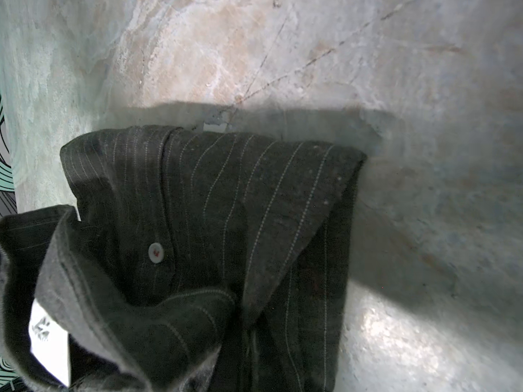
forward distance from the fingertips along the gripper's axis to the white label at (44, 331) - 1.8 cm
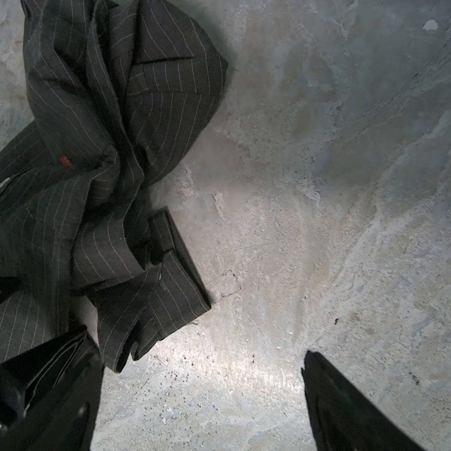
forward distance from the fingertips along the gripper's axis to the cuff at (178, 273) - 12.9 cm
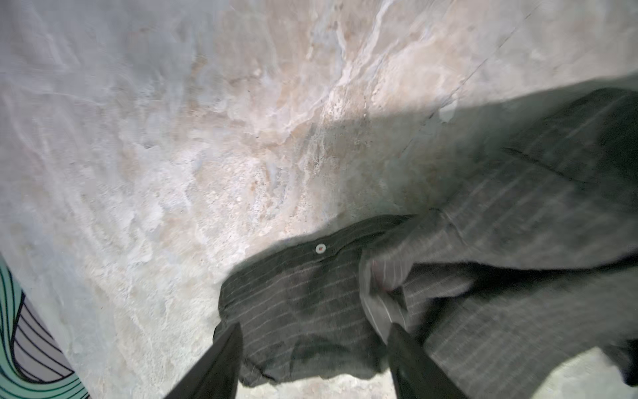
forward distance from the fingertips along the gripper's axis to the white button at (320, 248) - 13.2 cm
